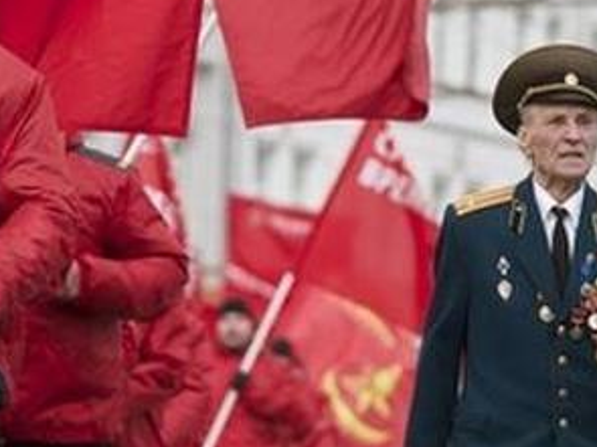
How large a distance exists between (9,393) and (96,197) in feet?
5.67

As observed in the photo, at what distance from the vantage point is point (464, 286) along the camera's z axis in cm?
1195

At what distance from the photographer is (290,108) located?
52.1 feet

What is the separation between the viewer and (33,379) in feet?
45.0

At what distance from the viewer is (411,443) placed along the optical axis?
1193 centimetres

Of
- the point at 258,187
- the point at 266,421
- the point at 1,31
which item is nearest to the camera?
the point at 1,31

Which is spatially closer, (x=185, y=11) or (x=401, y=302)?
(x=185, y=11)

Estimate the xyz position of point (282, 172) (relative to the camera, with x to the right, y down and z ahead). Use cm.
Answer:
(-26, -81, 7328)

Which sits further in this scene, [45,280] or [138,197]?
[138,197]

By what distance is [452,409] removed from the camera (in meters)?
12.0

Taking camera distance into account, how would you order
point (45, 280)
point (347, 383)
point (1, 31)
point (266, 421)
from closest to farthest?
point (45, 280) → point (1, 31) → point (266, 421) → point (347, 383)

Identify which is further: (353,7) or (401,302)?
(401,302)

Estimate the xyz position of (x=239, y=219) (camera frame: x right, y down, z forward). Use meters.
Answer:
(-0.41, -0.03, 32.13)

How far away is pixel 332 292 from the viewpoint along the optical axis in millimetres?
28145

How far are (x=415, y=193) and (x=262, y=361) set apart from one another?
3654mm

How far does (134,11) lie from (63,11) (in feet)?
0.68

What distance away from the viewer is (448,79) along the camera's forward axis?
253 feet

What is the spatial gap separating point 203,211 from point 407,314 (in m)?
38.4

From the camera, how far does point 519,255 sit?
1189cm

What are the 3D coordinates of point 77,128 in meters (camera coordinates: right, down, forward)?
(-0.65, -0.28, 13.48)

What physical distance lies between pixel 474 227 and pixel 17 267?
1982 millimetres

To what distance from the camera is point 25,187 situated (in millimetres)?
10635

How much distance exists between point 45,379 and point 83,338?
0.34m
